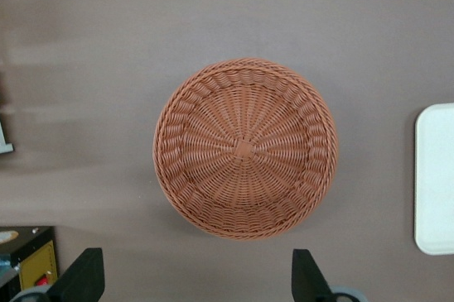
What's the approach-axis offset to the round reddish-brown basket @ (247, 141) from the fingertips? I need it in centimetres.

Still 39.2 centimetres.

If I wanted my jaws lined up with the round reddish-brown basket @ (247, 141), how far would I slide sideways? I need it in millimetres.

Approximately 54 millimetres to the right.

